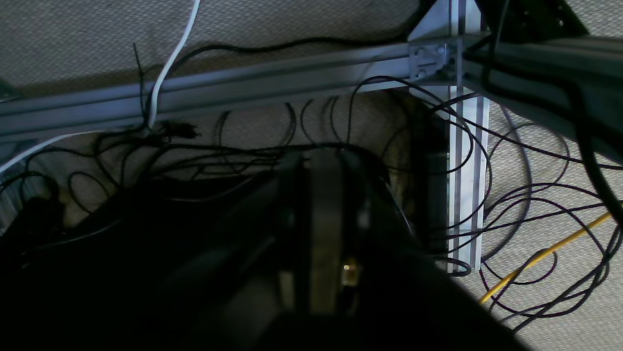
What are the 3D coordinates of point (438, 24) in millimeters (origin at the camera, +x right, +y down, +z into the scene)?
(174, -205, 528)

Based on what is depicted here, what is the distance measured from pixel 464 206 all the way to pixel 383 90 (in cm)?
22.1

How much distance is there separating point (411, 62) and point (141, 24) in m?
0.401

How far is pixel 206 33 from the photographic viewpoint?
57.8 cm

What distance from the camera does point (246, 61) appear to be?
0.586 metres

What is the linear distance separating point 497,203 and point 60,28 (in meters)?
0.756

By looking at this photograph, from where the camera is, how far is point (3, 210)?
2.158ft

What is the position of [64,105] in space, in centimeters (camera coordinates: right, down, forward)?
(-38.9, -10.8, 60.5)

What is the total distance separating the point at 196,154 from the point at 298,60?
0.758 feet

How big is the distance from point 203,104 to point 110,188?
0.811 ft

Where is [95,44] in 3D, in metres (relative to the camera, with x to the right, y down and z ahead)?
(-0.331, -0.199, 0.594)

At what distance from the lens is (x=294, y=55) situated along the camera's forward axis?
1.900 ft

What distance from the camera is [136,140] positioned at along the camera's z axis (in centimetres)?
63.2

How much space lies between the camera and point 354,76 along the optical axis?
55.3 cm

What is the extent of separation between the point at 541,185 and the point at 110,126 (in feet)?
2.322

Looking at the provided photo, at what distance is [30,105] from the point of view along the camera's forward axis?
606 millimetres

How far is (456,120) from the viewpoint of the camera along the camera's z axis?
0.548 metres

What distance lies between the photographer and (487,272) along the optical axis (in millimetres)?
696
